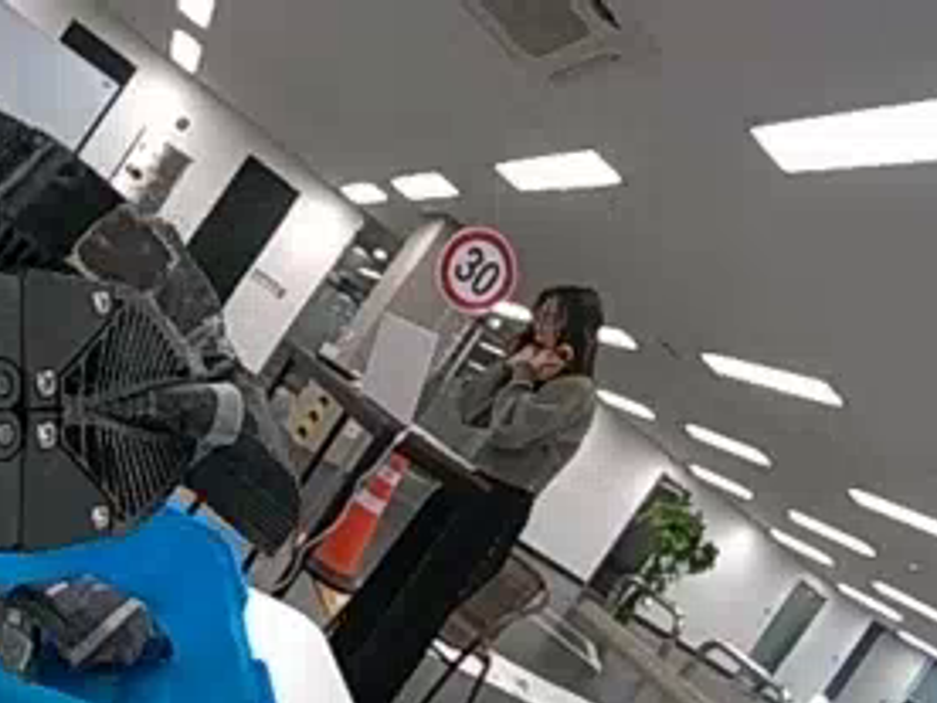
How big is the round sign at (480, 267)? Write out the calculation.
Physical size ≈ 41.8 cm
Opposite edges: (448, 299), (506, 242)
Size in the image = √((506 − 448)² + (299 − 242)²) = 81 px
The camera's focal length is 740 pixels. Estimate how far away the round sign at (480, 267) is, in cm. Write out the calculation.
Distance = focal length × physical size / size in the image = 740 × 41.8 / 81 = 381.9 cm
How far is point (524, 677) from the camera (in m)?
4.337
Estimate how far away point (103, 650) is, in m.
0.488
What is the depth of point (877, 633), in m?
6.643
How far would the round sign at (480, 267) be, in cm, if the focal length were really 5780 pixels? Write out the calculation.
Distance = focal length × physical size / size in the image = 5780 × 41.8 / 81 = 2982.8 cm
